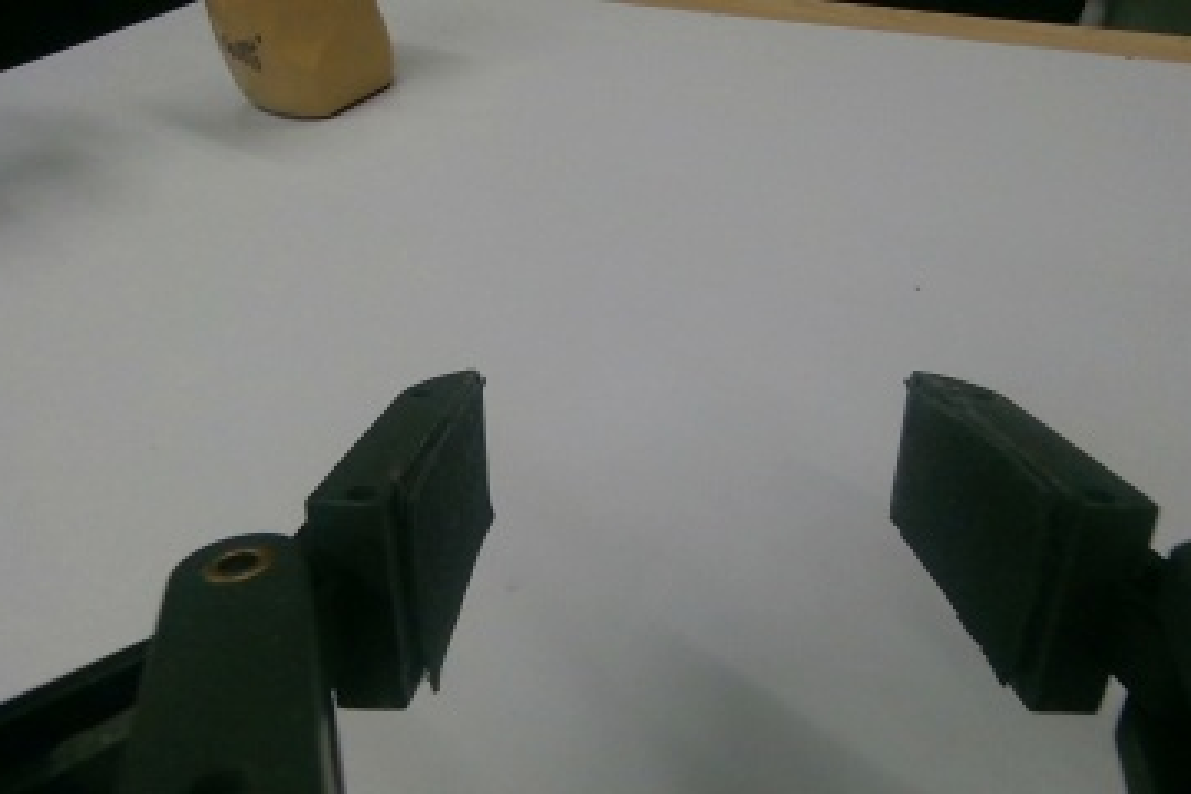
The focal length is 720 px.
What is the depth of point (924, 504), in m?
0.095
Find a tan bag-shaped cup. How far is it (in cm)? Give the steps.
Location: (309, 47)
Edges: (226, 59), (392, 59)
Size in the image = 392 - 226 = 166 px
Physical size ~ 7.6 cm
Depth = focal length * physical size / size in the image = 720 * 7.6 / 166 = 33.0 cm
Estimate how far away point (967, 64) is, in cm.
31.0
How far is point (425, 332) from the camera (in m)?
0.216
